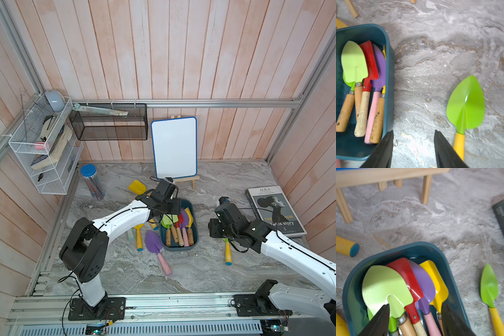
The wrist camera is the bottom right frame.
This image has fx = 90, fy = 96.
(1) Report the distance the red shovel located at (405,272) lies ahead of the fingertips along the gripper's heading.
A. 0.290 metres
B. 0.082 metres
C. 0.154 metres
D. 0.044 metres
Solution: B. 0.082 metres
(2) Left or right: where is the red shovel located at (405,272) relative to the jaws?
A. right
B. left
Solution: B. left
